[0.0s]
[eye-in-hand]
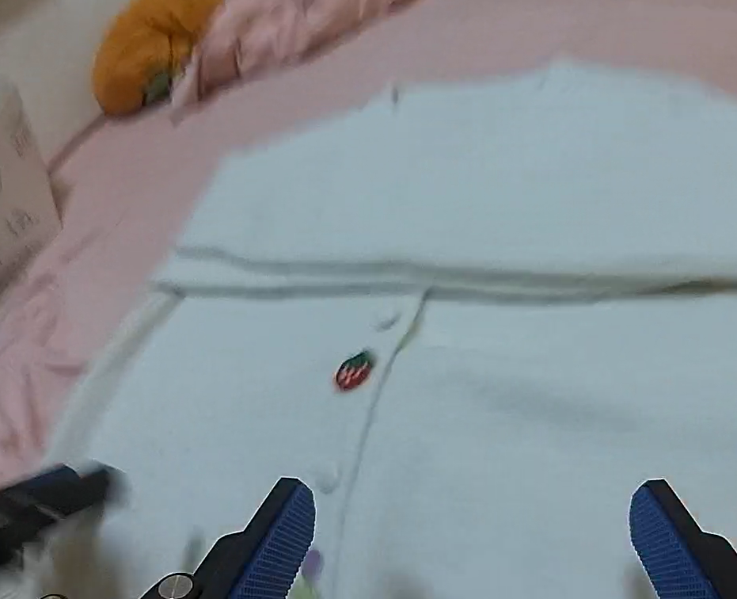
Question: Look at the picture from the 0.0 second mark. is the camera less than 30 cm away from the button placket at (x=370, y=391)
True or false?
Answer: True.

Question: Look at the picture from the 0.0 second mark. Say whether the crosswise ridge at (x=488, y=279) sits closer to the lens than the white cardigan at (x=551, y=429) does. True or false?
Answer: False.

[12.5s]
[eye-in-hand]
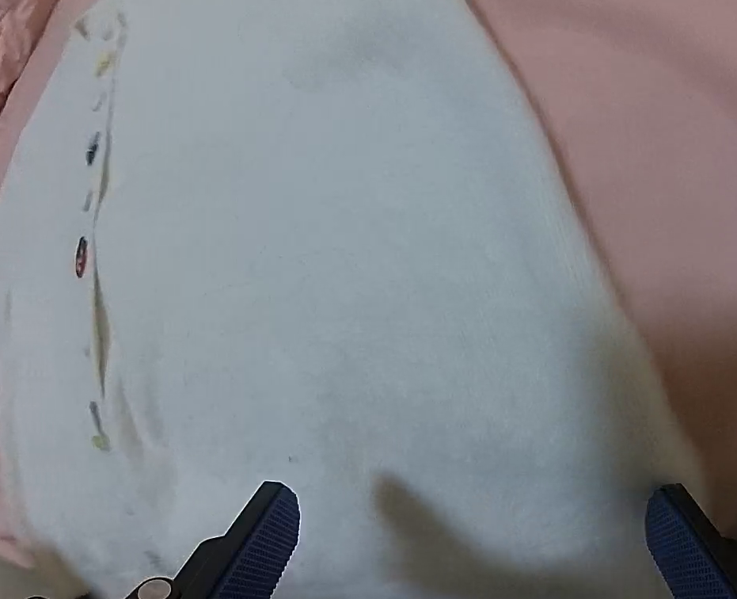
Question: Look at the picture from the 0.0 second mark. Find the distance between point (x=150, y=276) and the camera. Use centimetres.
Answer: 42.8 cm.

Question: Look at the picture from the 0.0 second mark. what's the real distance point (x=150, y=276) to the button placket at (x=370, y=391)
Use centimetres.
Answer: 29.1 cm.

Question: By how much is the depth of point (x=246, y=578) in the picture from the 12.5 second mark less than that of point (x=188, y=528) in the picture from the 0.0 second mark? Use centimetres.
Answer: 15.0 cm.

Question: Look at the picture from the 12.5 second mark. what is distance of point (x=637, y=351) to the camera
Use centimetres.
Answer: 10.9 cm.

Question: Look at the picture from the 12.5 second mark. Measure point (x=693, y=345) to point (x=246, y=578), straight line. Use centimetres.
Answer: 11.7 cm.

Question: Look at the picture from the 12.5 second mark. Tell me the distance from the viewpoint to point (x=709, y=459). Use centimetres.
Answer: 9.9 cm.

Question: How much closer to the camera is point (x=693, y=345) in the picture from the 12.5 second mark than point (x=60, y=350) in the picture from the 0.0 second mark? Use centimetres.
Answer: 31.7 cm.

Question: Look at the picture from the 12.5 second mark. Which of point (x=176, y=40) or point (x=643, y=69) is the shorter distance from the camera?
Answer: Point (x=643, y=69).

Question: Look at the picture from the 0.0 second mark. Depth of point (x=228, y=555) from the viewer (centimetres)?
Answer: 8.1 cm.

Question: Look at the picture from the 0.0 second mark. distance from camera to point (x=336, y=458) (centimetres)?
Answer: 21.7 cm.

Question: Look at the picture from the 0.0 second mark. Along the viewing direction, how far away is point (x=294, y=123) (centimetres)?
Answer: 52.4 cm.

